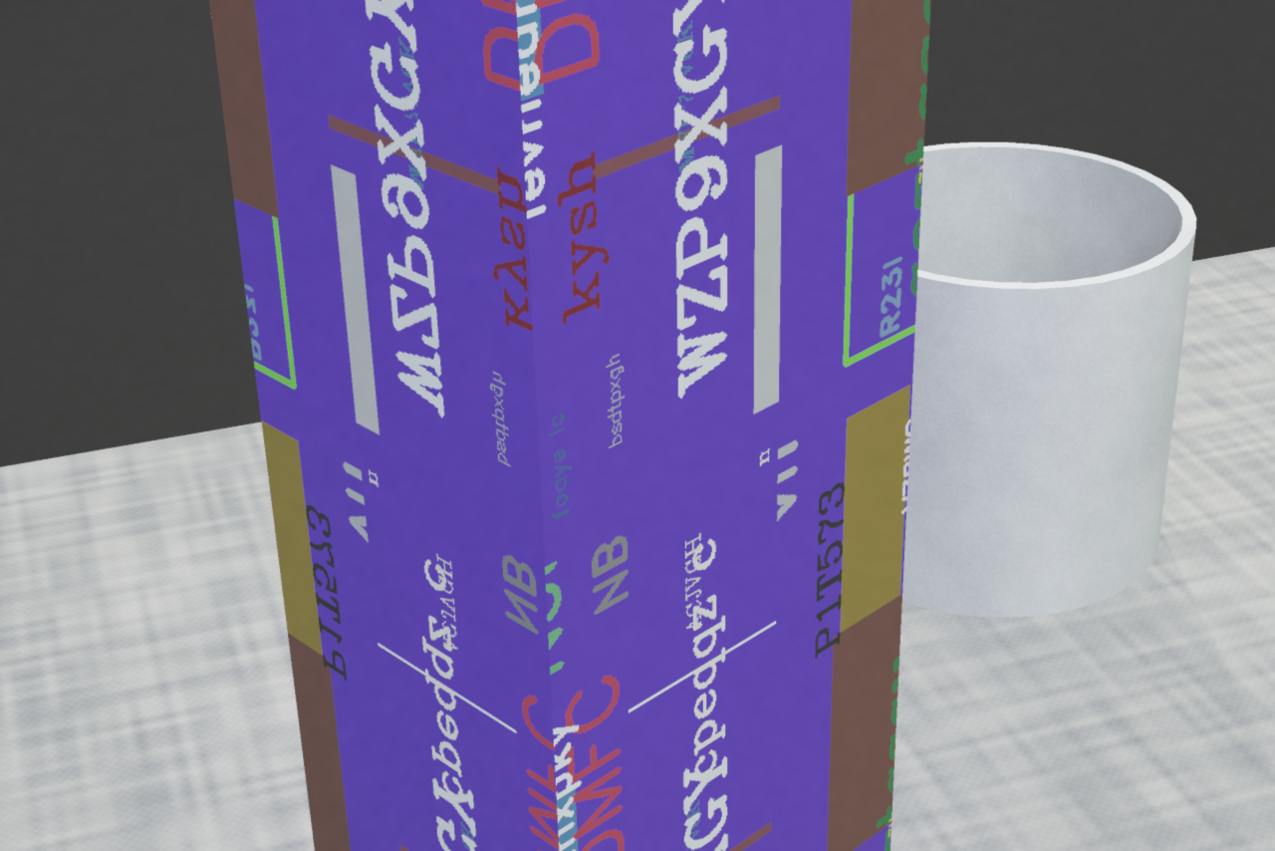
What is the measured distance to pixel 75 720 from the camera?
457 mm

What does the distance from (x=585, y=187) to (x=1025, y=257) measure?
293mm

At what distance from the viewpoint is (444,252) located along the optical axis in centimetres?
26.5

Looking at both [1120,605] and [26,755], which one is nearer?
[26,755]

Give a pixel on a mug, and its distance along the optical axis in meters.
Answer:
[1041,377], 0.454 meters

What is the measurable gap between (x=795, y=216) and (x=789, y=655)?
0.242ft

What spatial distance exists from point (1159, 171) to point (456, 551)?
251.4 cm

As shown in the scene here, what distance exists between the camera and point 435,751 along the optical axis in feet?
1.028

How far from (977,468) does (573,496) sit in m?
0.210

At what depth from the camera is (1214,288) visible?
0.639 m

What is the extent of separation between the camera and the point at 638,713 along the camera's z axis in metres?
0.300

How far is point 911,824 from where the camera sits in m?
0.420

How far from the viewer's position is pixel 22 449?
2.094 metres

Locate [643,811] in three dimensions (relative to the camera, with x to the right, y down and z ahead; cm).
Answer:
(0.1, 5.8, 30.9)

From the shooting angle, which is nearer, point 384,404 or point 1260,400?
point 384,404

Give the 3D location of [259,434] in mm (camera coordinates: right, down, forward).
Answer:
(-104, 3, 570)

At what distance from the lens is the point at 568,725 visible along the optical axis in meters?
0.289

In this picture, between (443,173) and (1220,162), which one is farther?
(1220,162)
